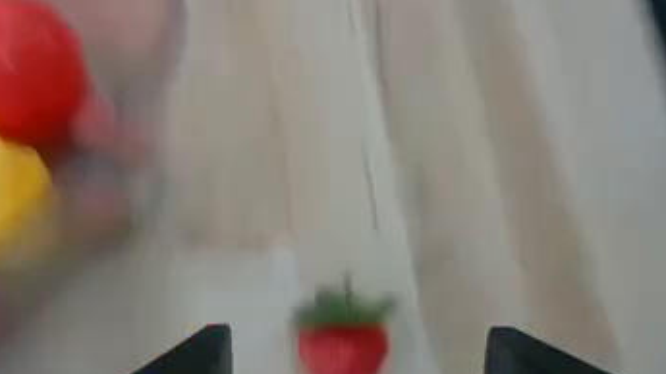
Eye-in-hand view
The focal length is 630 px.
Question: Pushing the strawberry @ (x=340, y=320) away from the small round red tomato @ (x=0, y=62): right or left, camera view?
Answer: right

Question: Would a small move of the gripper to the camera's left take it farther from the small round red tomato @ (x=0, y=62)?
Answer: no

